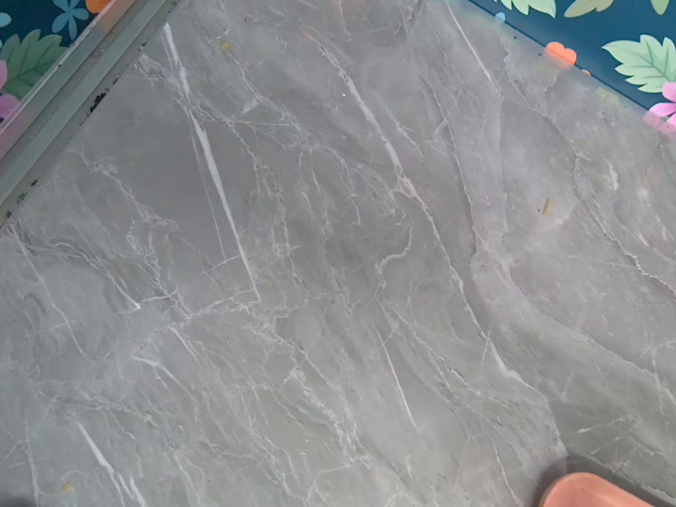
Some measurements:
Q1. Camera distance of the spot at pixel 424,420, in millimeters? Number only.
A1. 277

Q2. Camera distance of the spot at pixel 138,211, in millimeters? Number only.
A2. 310

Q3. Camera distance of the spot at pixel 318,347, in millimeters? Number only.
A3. 288

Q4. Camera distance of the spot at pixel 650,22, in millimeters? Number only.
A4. 373

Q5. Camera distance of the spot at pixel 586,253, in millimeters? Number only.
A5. 339

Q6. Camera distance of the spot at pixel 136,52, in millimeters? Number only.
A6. 356

